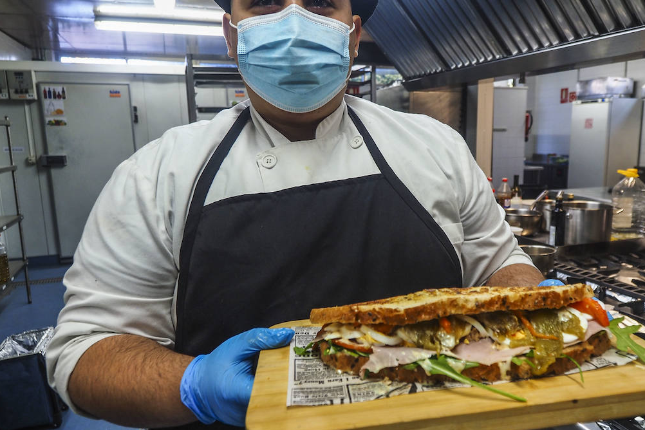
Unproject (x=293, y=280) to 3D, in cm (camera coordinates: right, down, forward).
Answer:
(-8, 18, 130)

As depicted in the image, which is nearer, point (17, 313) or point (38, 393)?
point (38, 393)

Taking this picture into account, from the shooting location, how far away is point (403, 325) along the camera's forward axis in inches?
46.1

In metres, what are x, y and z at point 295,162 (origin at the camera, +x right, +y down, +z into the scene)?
(-0.08, -0.15, 1.38)

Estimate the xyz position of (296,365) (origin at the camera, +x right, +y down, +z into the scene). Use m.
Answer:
(-0.06, 0.35, 1.13)

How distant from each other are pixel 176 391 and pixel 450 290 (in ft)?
2.35

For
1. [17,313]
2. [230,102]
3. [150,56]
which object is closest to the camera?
[17,313]

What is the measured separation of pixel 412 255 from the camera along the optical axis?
53.6 inches

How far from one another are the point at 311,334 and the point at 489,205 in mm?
718

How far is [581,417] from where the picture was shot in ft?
3.10

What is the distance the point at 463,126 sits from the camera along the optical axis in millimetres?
5019

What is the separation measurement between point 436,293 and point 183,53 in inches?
400

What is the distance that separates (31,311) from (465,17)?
5555mm

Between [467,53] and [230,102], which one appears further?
[230,102]

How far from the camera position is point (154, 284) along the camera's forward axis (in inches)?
48.7

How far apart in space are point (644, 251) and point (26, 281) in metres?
6.46

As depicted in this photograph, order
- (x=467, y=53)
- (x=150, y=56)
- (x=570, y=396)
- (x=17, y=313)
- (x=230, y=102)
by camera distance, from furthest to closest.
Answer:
(x=150, y=56) → (x=230, y=102) → (x=17, y=313) → (x=467, y=53) → (x=570, y=396)

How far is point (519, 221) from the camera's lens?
10.5 ft

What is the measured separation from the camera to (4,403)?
3355 mm

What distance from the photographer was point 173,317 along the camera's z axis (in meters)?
1.28

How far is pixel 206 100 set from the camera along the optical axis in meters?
7.59

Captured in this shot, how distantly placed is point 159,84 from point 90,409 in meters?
7.60

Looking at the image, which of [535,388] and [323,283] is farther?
[323,283]
